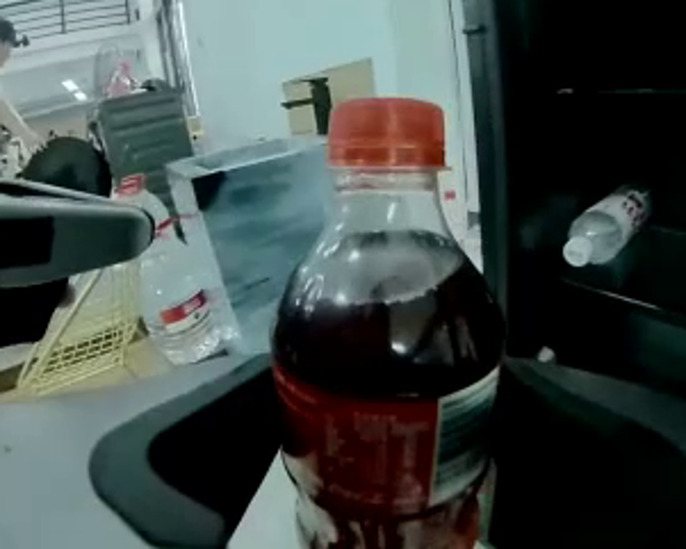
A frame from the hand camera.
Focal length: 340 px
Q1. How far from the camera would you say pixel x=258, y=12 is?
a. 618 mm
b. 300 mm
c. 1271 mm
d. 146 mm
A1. c

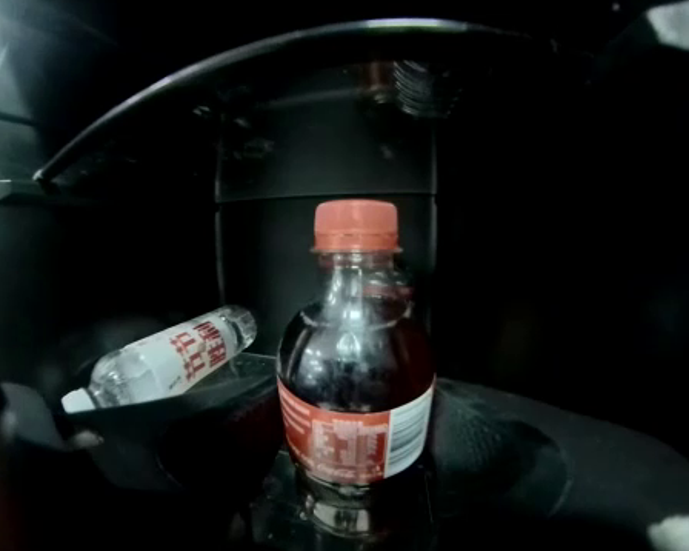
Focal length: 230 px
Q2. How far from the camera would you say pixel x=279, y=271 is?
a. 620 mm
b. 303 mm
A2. b

